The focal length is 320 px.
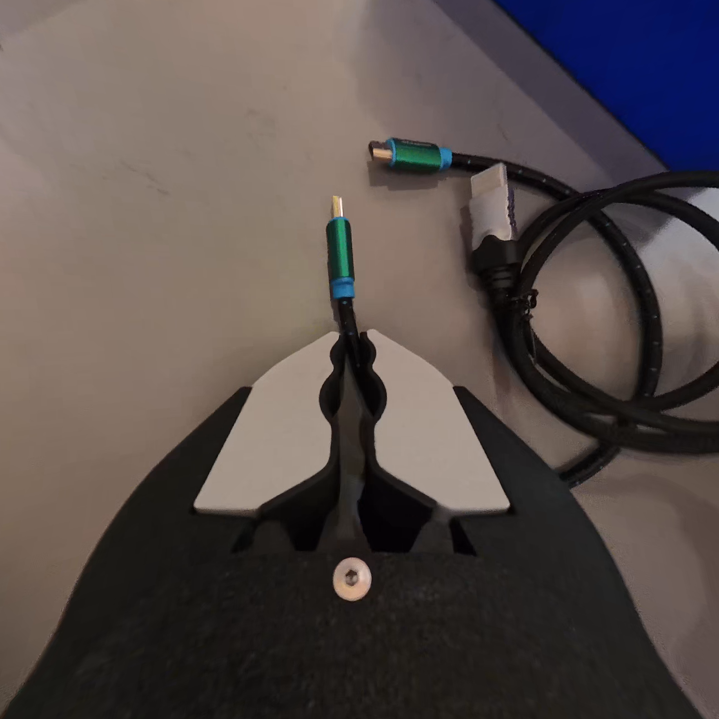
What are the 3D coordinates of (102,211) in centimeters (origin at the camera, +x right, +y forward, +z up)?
(-12.3, 15.0, 7.1)

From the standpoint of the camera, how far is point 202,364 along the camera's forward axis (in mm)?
144

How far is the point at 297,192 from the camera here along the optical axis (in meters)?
0.163

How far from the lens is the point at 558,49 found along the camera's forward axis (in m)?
0.190

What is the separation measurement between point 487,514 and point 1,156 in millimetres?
249

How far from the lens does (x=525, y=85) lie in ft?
0.625

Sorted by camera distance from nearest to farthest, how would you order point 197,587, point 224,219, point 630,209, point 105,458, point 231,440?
point 197,587 → point 231,440 → point 105,458 → point 224,219 → point 630,209

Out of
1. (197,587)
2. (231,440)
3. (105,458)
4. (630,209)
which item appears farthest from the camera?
(630,209)

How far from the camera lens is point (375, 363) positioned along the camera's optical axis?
105 mm

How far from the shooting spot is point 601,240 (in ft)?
0.583

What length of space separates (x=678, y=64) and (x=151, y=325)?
11.28 inches

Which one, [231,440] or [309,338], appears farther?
[309,338]

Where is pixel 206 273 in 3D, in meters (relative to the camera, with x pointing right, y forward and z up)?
(-0.074, 0.151, 0.041)

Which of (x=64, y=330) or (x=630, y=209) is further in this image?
(x=630, y=209)

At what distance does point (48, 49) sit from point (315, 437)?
24.7cm

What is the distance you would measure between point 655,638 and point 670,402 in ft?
0.349

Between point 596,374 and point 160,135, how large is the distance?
0.834 ft

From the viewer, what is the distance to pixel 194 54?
170 millimetres

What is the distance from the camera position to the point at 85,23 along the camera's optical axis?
16.6 centimetres

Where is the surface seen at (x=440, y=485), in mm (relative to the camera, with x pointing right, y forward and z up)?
(17, 67, -27)

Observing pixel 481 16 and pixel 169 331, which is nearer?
pixel 169 331

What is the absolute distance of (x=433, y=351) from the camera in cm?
15.7

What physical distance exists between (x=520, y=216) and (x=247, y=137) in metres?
0.152
